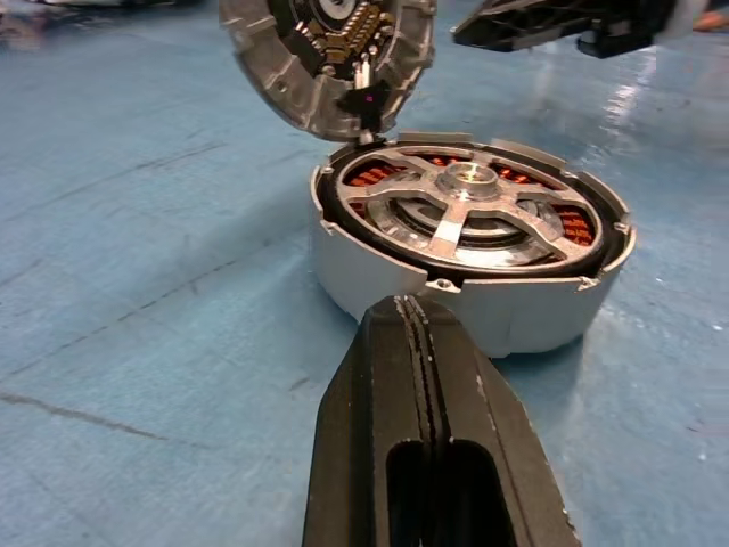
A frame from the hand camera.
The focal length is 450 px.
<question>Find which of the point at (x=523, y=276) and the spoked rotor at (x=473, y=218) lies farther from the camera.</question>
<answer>spoked rotor at (x=473, y=218)</answer>
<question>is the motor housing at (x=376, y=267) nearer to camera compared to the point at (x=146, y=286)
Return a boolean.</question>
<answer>True</answer>
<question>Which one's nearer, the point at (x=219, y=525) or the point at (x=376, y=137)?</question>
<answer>point at (x=219, y=525)</answer>
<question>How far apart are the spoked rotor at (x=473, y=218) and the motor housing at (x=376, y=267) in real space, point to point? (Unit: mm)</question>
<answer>38</answer>
